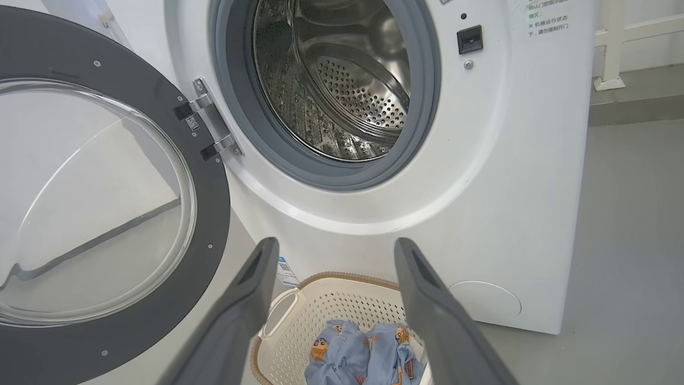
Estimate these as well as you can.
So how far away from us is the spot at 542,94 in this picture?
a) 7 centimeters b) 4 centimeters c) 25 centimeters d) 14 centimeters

c

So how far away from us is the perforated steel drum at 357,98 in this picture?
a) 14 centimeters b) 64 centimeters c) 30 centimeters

b

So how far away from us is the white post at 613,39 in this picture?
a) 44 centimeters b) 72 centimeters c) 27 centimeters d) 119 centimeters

b

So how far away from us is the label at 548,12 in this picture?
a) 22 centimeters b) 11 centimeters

a

